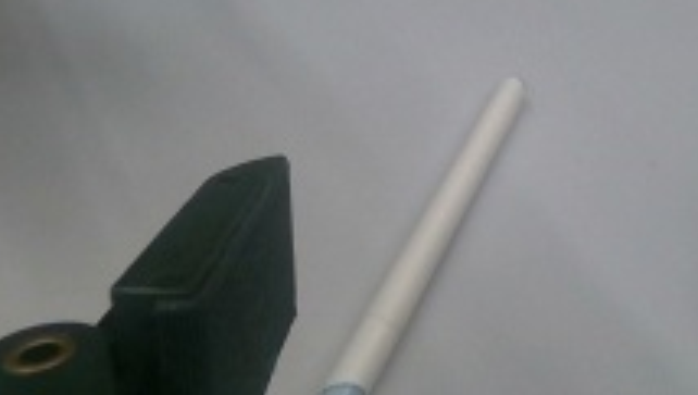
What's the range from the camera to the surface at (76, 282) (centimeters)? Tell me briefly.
24.0 cm from the camera.

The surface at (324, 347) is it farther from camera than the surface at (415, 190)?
Nope.

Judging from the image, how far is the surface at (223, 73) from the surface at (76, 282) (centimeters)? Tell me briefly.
That's roughly 10.2 cm.

